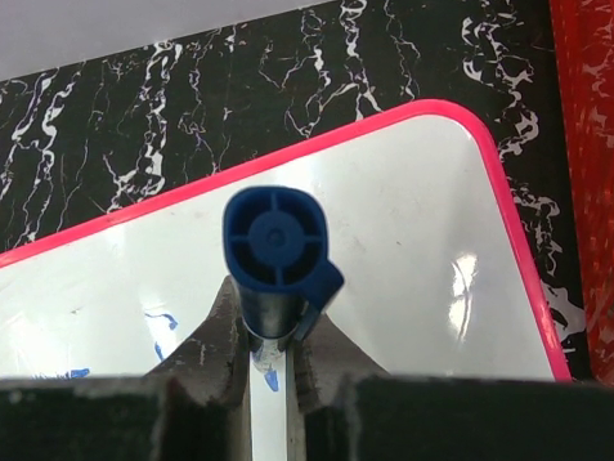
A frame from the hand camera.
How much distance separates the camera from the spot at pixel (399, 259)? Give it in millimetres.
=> 207 millimetres.
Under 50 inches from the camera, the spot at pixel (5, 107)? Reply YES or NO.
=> YES.
